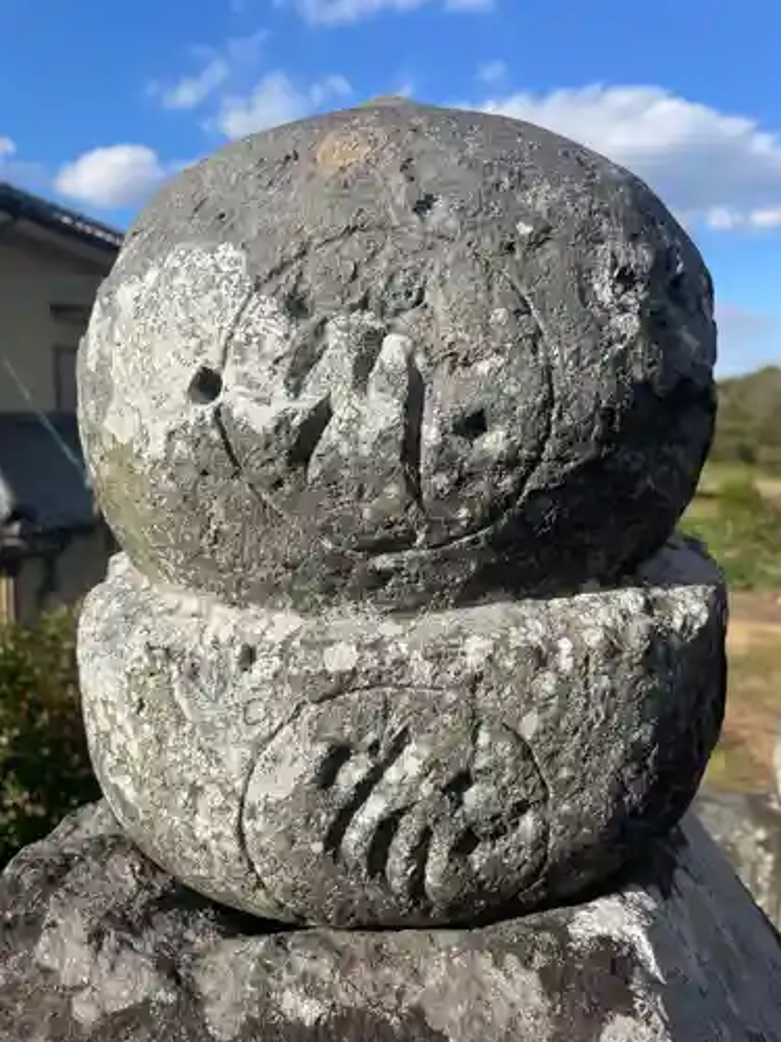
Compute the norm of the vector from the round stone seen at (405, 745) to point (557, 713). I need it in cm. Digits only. 6.8
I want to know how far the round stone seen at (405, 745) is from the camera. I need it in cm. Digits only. 78.2
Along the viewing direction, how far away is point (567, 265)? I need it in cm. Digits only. 77.2
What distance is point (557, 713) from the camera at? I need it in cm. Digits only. 77.6
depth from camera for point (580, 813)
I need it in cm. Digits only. 79.3
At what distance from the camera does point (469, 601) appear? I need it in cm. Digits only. 79.4
